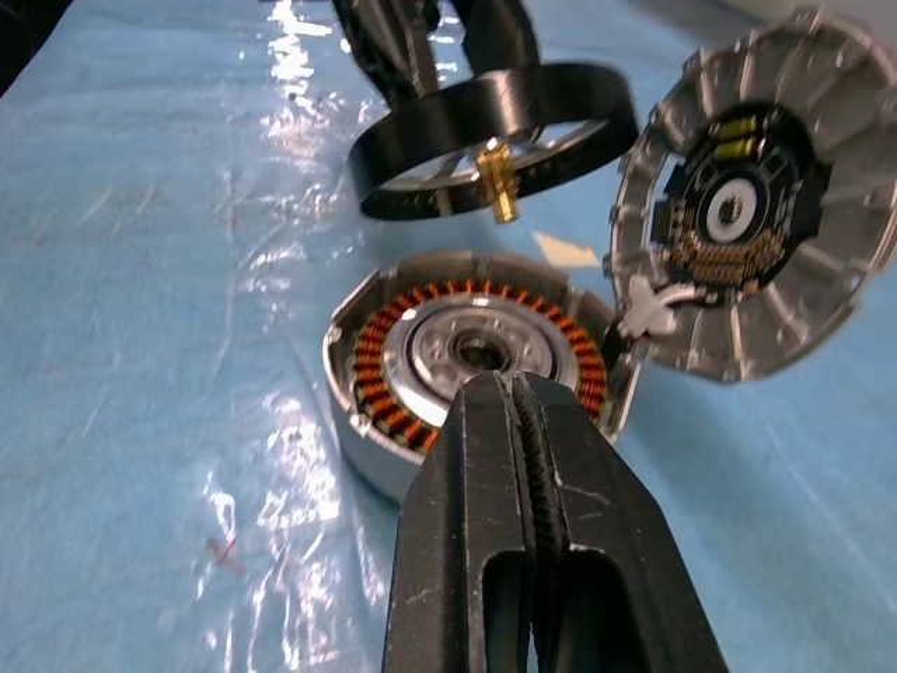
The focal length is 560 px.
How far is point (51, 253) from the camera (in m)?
0.24
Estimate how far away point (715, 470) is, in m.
0.18
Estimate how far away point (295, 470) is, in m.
0.17
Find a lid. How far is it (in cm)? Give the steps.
Position in the image: (754, 223)
Opposite edges: (751, 32), (751, 379)
Size in pixels = 379 - 32 = 347 px
True size ≈ 8.6 cm
Depth = focal length * true size / size in pixels = 560 * 8.6 / 347 = 13.9 cm
